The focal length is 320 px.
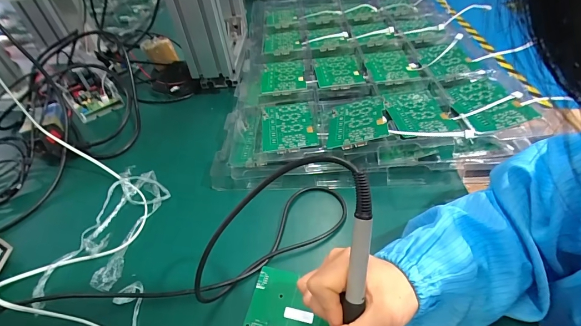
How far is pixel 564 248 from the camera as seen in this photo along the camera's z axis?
28.5 centimetres

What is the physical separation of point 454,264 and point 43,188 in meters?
0.58

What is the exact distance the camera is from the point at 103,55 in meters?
0.71

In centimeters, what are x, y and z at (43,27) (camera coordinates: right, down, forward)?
(-60.2, -32.9, 77.1)

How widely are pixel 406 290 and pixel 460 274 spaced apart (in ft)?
0.16

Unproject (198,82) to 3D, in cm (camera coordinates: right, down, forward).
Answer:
(-19.4, -17.0, 66.6)

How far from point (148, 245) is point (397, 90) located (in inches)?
18.38

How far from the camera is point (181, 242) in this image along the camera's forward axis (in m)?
0.41

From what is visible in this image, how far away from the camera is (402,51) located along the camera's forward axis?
660 millimetres

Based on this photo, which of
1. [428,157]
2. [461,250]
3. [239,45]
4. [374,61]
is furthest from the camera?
[239,45]

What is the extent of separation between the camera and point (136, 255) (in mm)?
398

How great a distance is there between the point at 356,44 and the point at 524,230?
512mm

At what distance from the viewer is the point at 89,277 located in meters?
0.38

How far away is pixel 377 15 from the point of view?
2.636 feet

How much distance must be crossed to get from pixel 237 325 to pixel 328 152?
23.5cm

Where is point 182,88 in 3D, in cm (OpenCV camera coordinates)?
(-22.7, -15.7, 66.4)

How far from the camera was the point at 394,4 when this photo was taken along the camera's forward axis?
82.6 centimetres

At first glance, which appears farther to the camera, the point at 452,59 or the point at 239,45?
the point at 239,45

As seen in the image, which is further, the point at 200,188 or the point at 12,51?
the point at 12,51

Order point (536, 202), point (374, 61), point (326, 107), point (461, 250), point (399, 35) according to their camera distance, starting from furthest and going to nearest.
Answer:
point (399, 35)
point (374, 61)
point (326, 107)
point (536, 202)
point (461, 250)

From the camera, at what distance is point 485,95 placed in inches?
19.59

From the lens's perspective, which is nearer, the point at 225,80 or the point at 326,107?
the point at 326,107

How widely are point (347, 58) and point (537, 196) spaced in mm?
443
